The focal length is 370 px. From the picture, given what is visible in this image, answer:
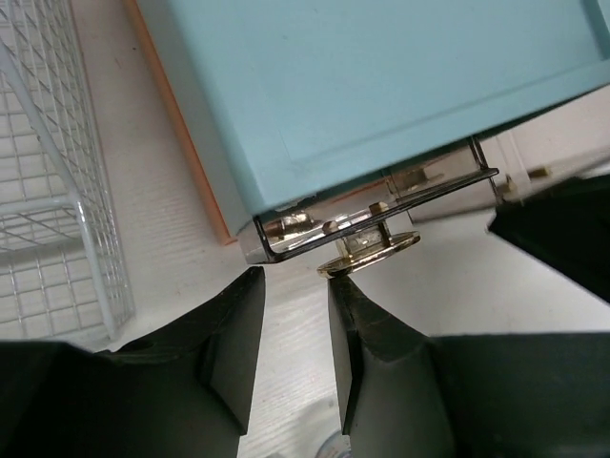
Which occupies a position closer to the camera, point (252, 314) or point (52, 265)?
point (252, 314)

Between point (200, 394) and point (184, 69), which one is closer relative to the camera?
point (200, 394)

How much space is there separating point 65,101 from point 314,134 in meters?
0.193

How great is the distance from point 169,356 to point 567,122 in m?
0.386

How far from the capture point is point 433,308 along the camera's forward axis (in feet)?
0.896

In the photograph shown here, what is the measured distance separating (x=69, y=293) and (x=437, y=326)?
0.242m

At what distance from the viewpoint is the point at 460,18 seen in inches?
4.80

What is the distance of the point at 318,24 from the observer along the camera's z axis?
108 millimetres

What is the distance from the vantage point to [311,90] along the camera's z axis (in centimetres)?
10.5

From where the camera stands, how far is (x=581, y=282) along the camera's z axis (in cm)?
13.4

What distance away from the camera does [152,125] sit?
0.758 feet

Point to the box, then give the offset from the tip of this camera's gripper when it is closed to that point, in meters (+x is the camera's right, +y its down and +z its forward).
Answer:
(362,86), offset (0.022, -0.060, -0.040)

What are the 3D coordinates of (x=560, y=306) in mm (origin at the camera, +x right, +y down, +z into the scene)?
(210, 60, 306)

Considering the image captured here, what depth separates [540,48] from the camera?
0.426 feet

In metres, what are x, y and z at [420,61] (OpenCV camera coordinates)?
(0.035, -0.054, 0.116)

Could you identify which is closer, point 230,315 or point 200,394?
point 200,394

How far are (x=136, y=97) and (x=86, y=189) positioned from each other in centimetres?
6.5

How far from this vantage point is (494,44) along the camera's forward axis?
0.124m
